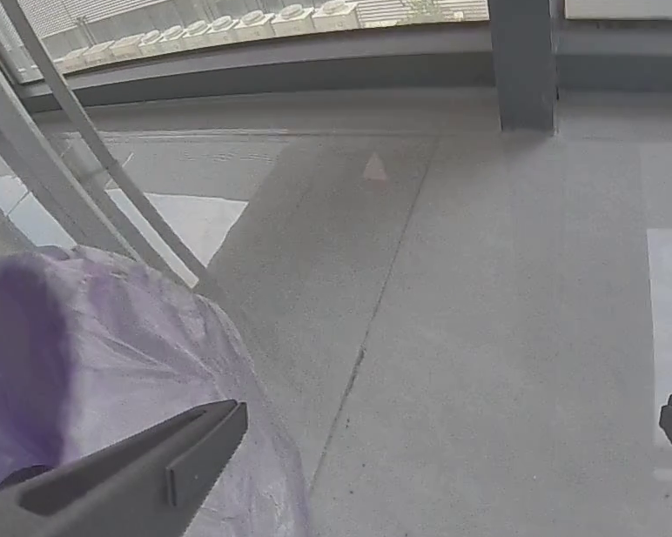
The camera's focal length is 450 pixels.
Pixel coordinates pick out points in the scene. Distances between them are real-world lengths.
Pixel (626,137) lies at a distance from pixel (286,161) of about 421 millimeters.
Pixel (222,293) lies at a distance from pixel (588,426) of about 362 millimeters.
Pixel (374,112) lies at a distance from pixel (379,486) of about 461 millimeters.
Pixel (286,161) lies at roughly 590 millimeters from the camera.
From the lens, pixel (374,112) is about 594 millimeters away.
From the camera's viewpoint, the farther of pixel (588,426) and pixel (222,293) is pixel (222,293).
